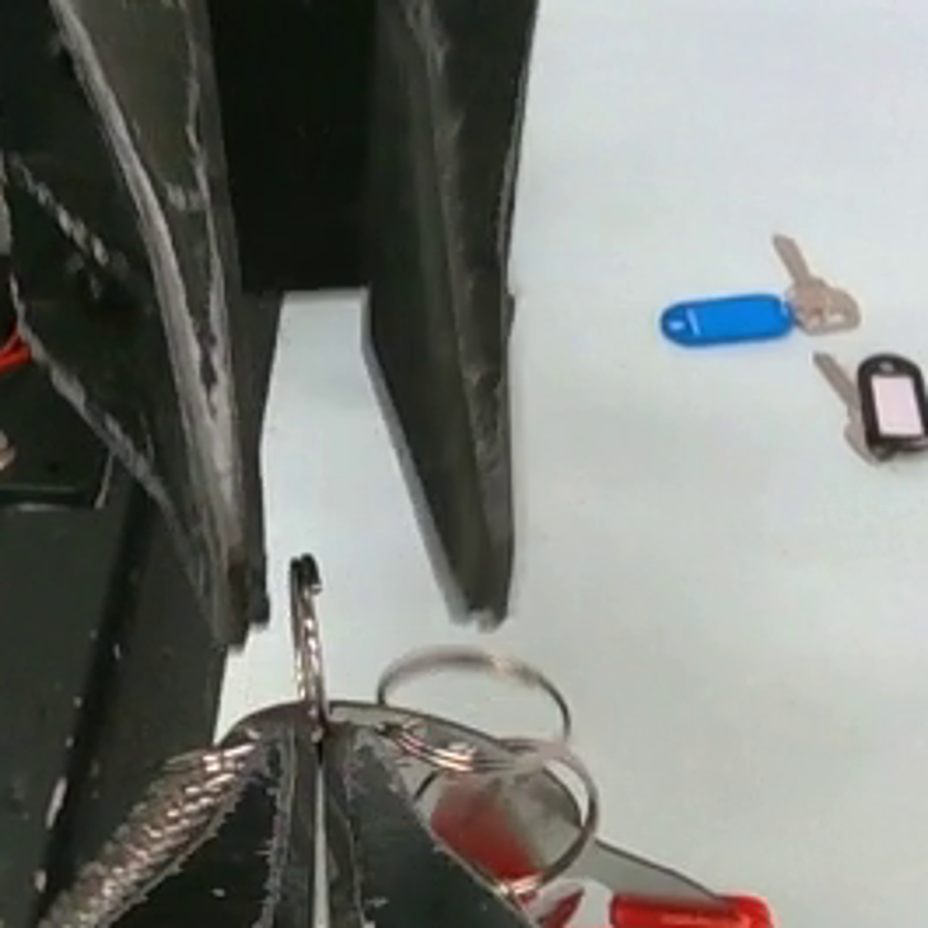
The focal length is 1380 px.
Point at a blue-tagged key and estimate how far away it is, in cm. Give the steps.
Location: (758, 316)
Edges: (663, 326), (789, 314)
Span in the image = sqrt((789 - 663)^2 + (326 - 314)^2) = 127 px
Actual span: about 4.6 cm
Depth = focal length * actual span / span in the image = 1380 * 4.6 / 127 = 50.0 cm
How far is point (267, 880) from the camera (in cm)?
9.8
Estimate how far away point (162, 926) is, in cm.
9.0
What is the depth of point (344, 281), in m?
0.208
